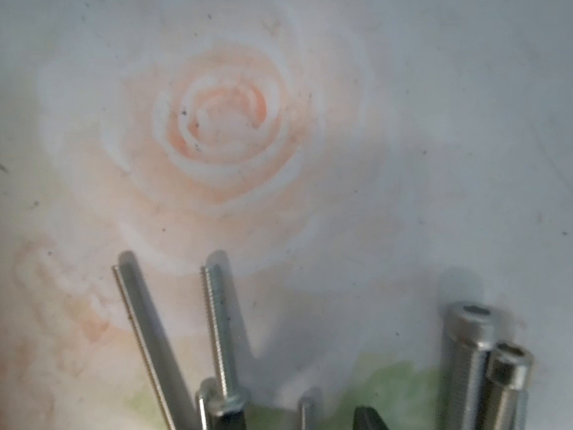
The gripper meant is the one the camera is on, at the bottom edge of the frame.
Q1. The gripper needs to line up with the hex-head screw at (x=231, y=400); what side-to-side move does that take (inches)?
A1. For the fingers to line up with the hex-head screw at (x=231, y=400), the hand should shift 0.7 inches left.

